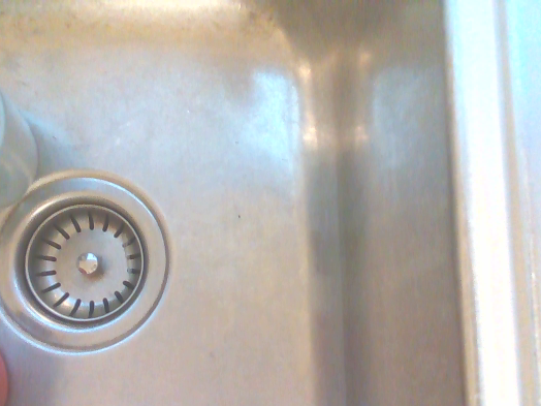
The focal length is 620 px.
How far does the round drain located at [84, 255] lie from the point of view of this shot? In m, please. No need to be exact. Number only.
Answer: 0.41
Width of the round drain located at [84, 255] please. In m, please. No need to be exact. Number only.
Answer: 0.08
